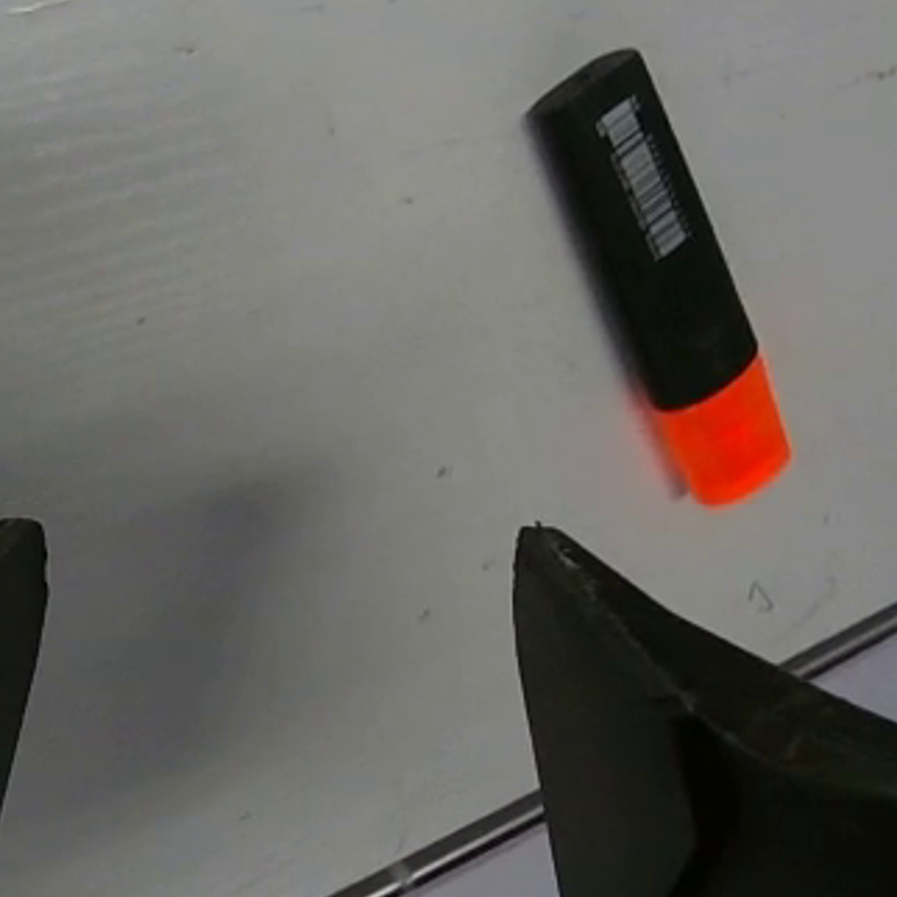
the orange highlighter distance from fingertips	113 millimetres
